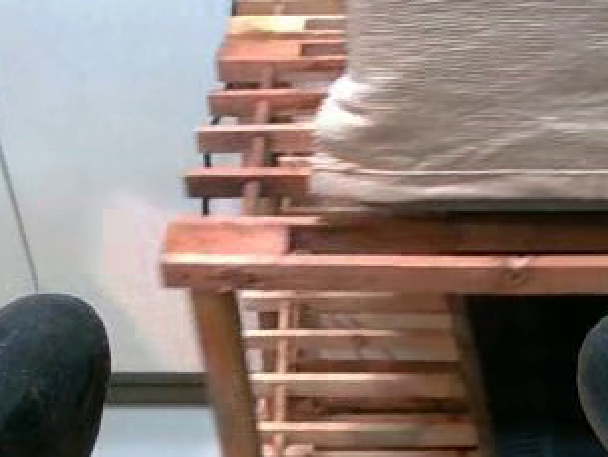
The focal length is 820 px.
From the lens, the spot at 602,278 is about 33cm away.
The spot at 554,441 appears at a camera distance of 45cm.
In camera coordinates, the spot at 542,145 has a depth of 32cm.
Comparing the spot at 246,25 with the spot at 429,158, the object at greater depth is the spot at 246,25.
